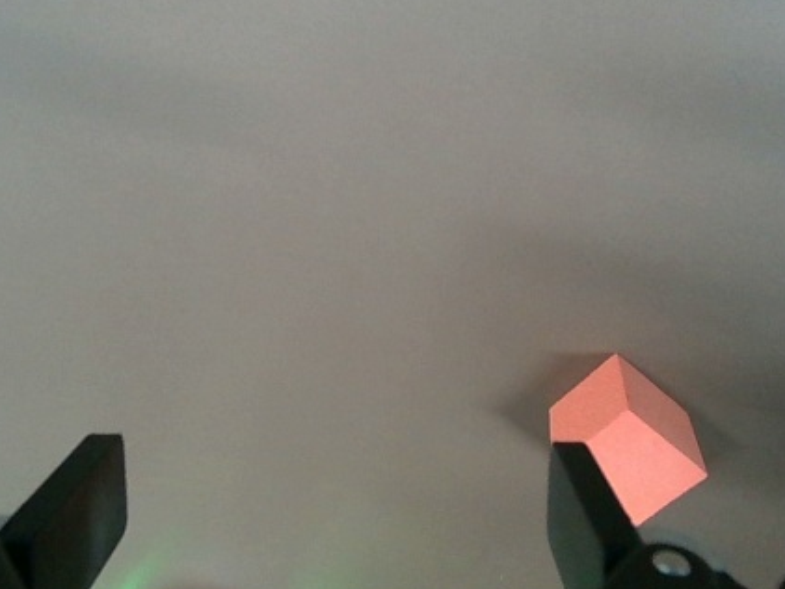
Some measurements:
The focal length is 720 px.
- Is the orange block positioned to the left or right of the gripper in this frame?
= right
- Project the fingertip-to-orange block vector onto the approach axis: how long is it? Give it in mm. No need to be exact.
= 225
